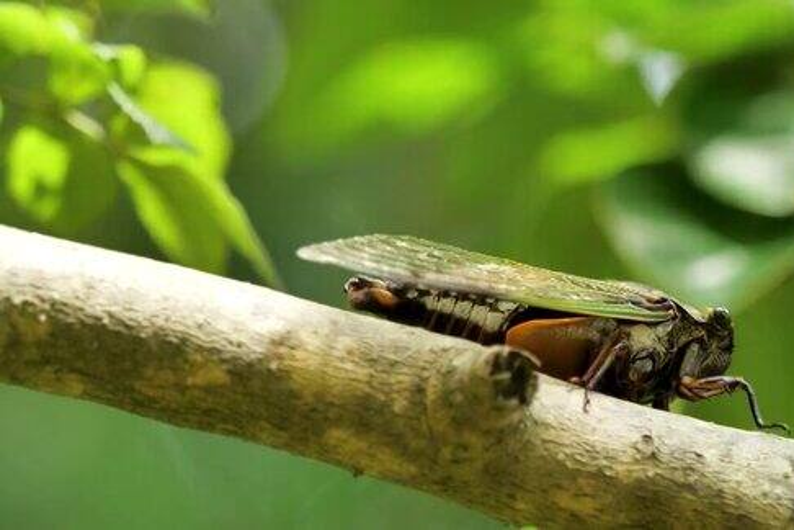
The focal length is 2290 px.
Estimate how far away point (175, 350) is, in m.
0.213
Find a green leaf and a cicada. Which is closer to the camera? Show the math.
Green leaf: pixel (763, 242), depth ~ 32.0 cm
Cicada: pixel (548, 319), depth ~ 24.0 cm
Compare the depths: 24.0 < 32.0
Closer to the camera: cicada
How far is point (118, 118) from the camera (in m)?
0.261
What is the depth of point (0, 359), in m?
0.211
